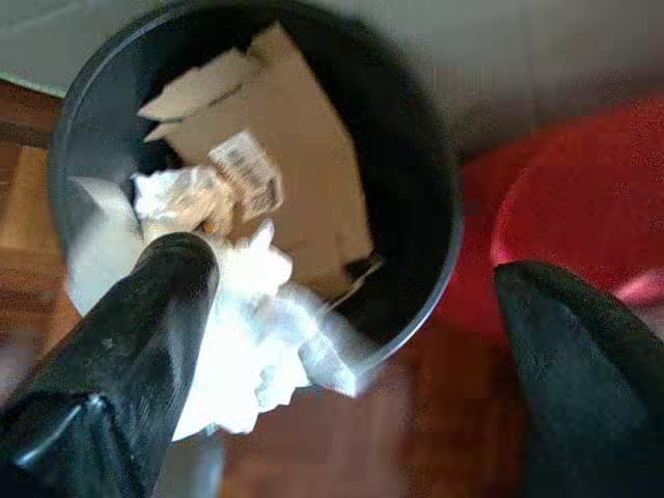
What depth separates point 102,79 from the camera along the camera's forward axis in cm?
28.7

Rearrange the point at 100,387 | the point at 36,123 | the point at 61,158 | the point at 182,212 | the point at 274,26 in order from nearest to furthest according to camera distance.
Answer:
the point at 100,387 < the point at 61,158 < the point at 274,26 < the point at 182,212 < the point at 36,123

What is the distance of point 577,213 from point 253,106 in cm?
28.4

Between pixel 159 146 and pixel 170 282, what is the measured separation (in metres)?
0.375

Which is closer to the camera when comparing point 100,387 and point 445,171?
point 100,387

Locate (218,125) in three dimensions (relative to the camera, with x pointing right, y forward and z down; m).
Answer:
(-0.107, 0.398, -0.114)

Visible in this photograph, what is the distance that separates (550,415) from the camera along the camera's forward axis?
0.079 metres

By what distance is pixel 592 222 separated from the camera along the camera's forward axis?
0.301 m

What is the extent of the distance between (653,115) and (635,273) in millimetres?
107

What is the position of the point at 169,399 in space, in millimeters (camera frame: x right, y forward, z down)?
(-28, 72, 27)

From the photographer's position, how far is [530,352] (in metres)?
0.085

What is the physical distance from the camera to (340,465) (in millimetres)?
611

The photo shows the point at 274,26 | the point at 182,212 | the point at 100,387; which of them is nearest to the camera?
the point at 100,387

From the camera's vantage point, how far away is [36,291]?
0.518 meters

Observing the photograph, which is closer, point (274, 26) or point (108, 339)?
point (108, 339)

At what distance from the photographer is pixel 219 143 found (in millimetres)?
412

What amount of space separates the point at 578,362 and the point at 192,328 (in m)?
0.069

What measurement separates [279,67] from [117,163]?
0.539 feet

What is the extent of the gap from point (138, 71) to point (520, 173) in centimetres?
30.7

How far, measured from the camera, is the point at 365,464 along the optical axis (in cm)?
63.7

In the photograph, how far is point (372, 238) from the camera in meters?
0.424

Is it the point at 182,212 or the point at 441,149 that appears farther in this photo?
the point at 182,212

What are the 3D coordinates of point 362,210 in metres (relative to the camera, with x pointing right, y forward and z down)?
(0.027, 0.368, -0.031)
